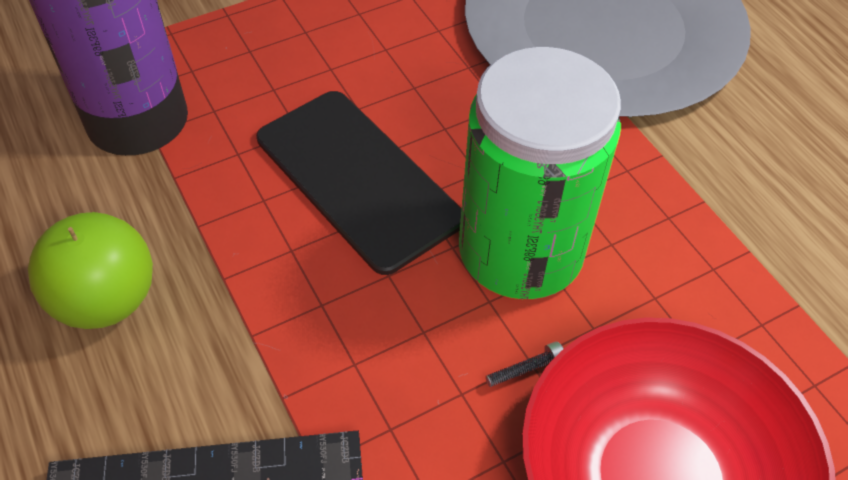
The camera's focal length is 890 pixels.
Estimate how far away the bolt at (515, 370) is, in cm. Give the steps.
Actual size ≈ 5.1 cm
Edge pixels: (488, 384), (562, 347)
Apparent size = sqrt((562 - 488)^2 + (384 - 347)^2) = 83 px
Depth = focal length * actual size / apparent size = 890 * 5.1 / 83 = 54.7 cm
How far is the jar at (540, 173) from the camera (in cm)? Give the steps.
Actual size ≈ 8.0 cm
Edge pixels: (466, 153), (602, 191)
Apparent size = sqrt((602 - 466)^2 + (191 - 153)^2) = 141 px
Depth = focal length * actual size / apparent size = 890 * 8.0 / 141 = 50.5 cm
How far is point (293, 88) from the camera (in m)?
0.695
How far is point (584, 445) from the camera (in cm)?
52.1
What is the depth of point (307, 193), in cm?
62.5
